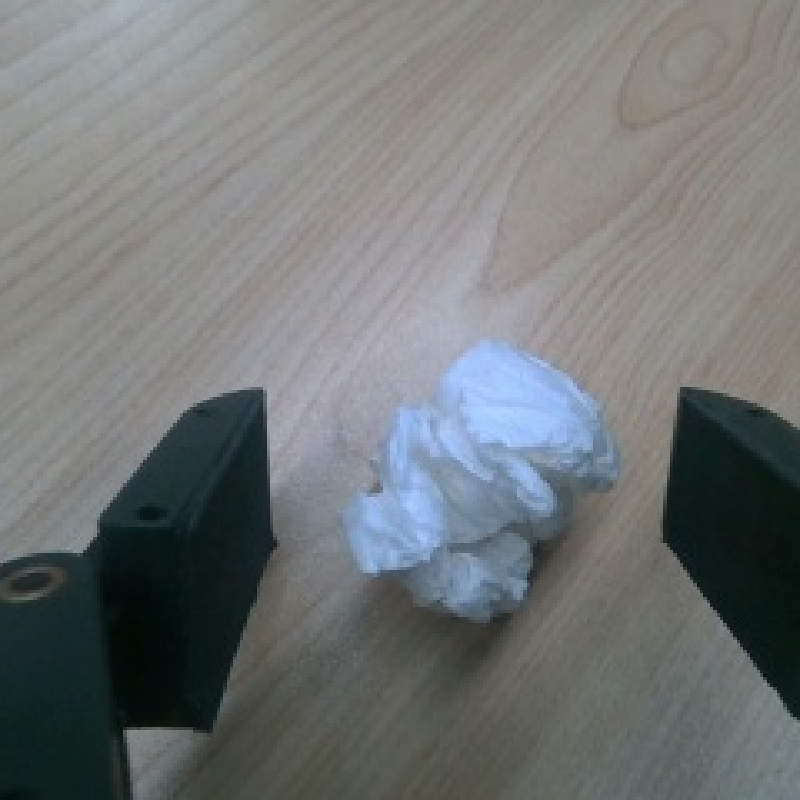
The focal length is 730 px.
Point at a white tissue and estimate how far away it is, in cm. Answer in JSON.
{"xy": [495, 455], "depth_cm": 8.5}
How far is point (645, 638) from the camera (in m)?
0.118
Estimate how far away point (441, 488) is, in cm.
8.7
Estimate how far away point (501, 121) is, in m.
0.159
